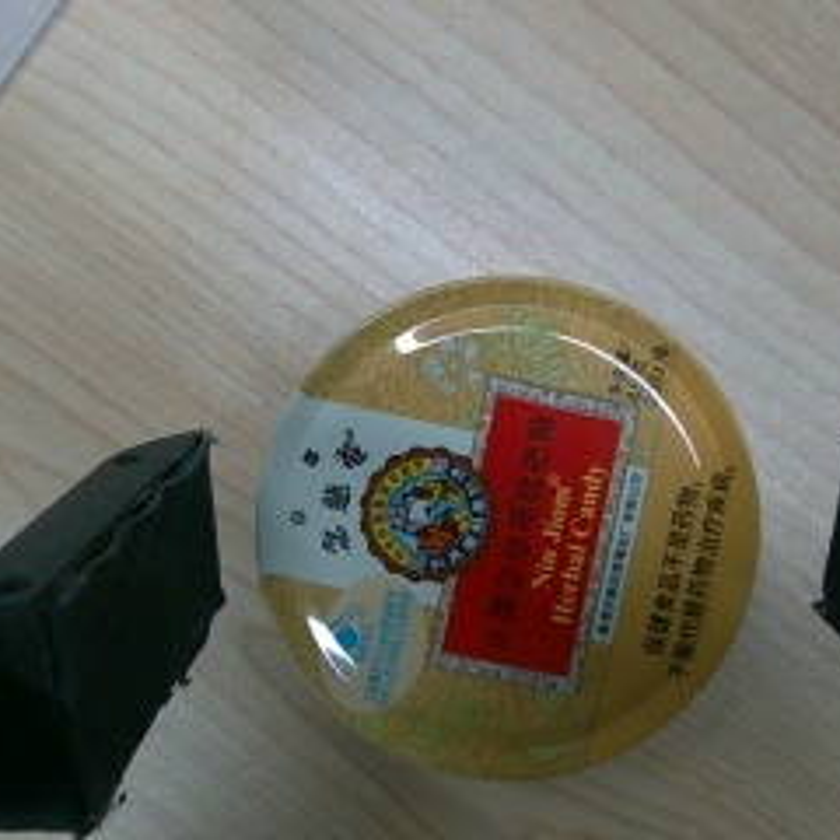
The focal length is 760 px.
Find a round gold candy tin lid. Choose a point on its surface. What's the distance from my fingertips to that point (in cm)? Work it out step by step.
Where the fingertips would meet: at (516, 477), depth ≈ 11.2 cm
Round gold candy tin lid: at (505, 498), depth ≈ 10.3 cm
Forward = object depth − fingertip depth = 10.3 − 11.2 = -0.9 cm
Right of the fingertips ≈ -0.2 cm
Down from the fingertips ≈ 0.2 cm
Distance = √(forward² + right² + down²) = √((-0.9)² + (-0.2)² + 0.2²) = 0.9 cm
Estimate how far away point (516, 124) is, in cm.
12.6
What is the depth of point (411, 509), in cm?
10.3
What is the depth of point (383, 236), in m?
0.125
